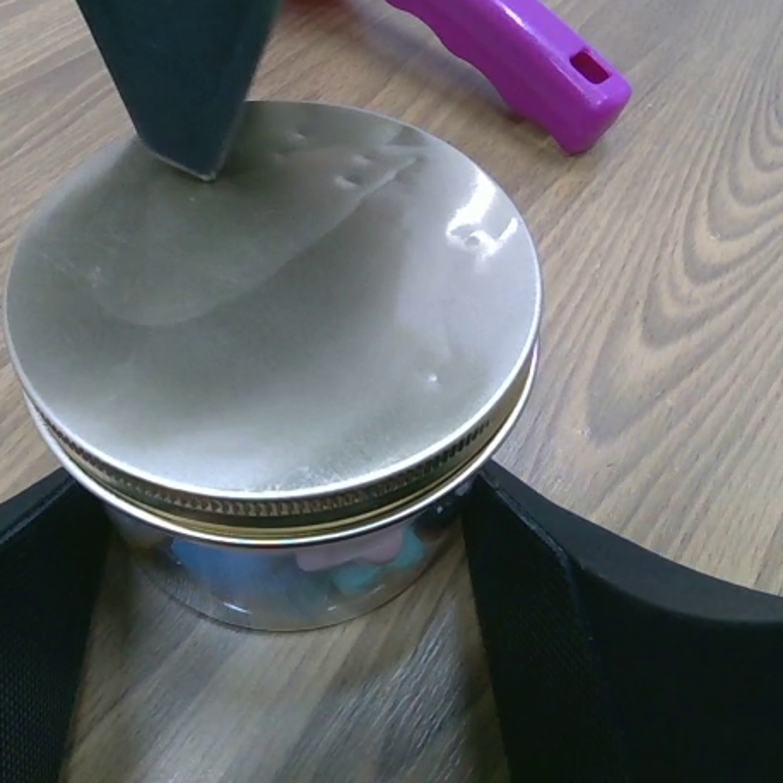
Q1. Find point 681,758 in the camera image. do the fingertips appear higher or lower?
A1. Higher.

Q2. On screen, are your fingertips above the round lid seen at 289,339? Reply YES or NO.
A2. NO.

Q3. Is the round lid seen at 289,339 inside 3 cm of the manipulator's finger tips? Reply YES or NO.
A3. NO.

